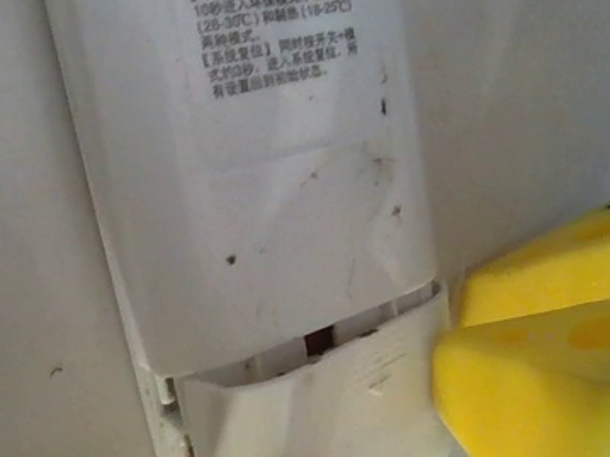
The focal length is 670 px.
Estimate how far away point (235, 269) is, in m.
0.09
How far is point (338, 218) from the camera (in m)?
0.10
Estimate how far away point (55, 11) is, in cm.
8.7
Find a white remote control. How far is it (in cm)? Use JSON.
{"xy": [262, 94], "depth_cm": 9.0}
